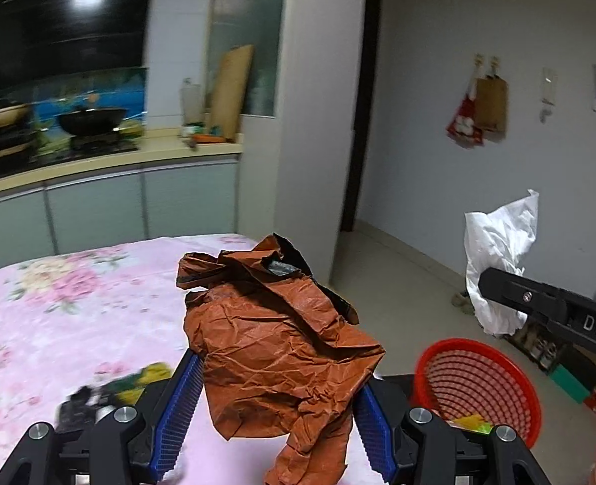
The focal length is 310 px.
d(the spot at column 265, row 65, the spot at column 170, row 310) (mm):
931
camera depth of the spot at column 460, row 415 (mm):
412
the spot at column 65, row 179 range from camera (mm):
813
